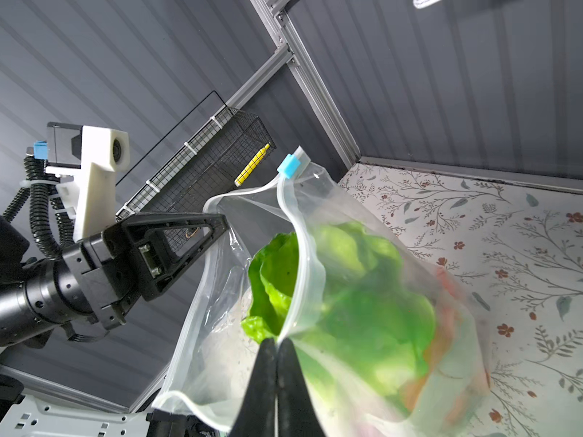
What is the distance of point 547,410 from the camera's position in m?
0.292

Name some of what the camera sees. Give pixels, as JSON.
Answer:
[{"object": "green cabbage", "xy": [274, 280]}]

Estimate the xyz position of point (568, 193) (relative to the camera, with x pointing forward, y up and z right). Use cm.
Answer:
(41.0, 3.7, 43.2)

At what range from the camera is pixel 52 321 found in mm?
189

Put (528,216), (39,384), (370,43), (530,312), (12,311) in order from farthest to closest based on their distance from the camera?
(39,384) → (370,43) → (528,216) → (530,312) → (12,311)

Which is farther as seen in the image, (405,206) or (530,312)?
(405,206)

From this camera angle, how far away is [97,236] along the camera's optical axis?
0.533ft

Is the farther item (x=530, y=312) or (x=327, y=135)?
(x=327, y=135)

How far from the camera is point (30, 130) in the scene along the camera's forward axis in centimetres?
45.1

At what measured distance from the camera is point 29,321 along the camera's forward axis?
183 mm

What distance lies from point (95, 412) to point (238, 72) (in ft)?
2.305

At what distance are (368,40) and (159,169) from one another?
0.528 metres

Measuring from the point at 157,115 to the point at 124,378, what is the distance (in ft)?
2.249

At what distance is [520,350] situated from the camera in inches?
13.08

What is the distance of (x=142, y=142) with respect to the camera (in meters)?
0.546

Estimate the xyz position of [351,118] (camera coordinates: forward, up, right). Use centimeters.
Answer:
(73.5, 27.9, 17.5)

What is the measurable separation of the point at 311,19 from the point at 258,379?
0.686m

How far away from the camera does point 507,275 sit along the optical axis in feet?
1.274
